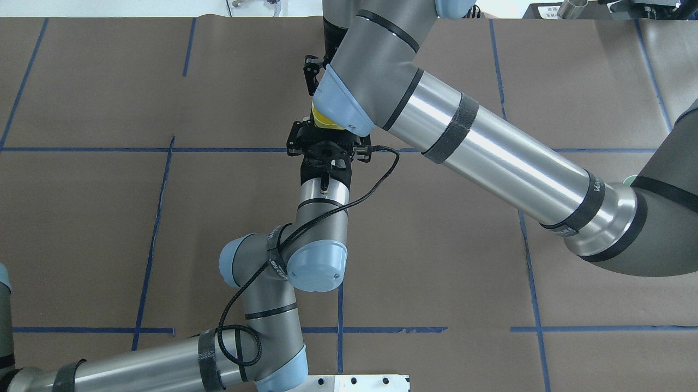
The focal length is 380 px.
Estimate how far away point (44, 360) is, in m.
0.731
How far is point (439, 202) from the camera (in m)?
0.854
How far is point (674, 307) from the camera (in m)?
0.782
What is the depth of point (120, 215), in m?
0.832
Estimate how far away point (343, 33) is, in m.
0.507
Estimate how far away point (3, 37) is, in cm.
99.8
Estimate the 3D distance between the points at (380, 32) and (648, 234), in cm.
34.5
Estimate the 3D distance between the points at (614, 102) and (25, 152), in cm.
141.5
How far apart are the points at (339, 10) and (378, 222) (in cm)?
47.2
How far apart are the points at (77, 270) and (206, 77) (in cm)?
52.9
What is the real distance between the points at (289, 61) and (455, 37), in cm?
44.6
